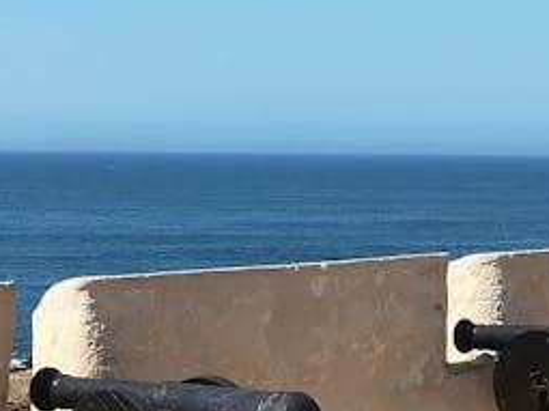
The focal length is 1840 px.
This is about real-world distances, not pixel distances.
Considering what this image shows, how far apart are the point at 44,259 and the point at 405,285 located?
5257 centimetres

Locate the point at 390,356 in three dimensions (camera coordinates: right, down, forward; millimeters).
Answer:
(519, 674, 8206)

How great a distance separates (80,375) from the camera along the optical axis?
674 cm

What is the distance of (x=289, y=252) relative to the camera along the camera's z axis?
2490 inches

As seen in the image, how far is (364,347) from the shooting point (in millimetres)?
8058

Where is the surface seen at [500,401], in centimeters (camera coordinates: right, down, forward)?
(102, 88, 825)

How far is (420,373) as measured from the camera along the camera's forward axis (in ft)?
27.5

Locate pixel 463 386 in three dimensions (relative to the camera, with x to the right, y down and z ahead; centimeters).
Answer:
(89, 85, 860)

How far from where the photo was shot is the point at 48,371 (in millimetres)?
6418

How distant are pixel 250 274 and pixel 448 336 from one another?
5.57 feet

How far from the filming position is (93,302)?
6.72 meters

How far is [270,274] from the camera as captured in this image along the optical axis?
24.6ft

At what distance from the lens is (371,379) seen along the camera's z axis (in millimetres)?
8111

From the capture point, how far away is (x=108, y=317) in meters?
6.76
